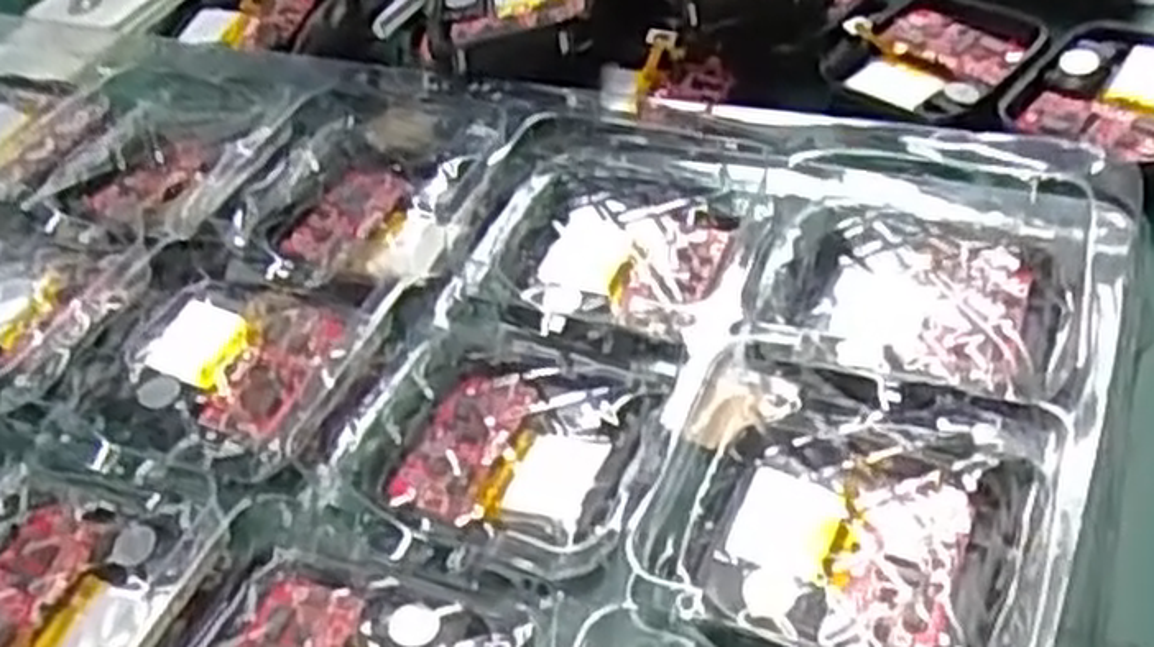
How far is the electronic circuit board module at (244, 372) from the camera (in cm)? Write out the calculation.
Opposite edges: (130, 354), (347, 354)
Real size ~ 3.9 cm
Apparent size = 347 - 130 = 217 px
Focal length ~ 1220 px
Distance from the camera = focal length * real size / apparent size = 1220 * 3.9 / 217 = 21.9 cm
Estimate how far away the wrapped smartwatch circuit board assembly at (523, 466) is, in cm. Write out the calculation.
Opposite edges: (385, 499), (663, 395)
Real size ~ 4.8 cm
Apparent size = sqrt((663 - 385)**2 + (499 - 395)**2) = 297 px
Distance from the camera = focal length * real size / apparent size = 1220 * 4.8 / 297 = 19.7 cm
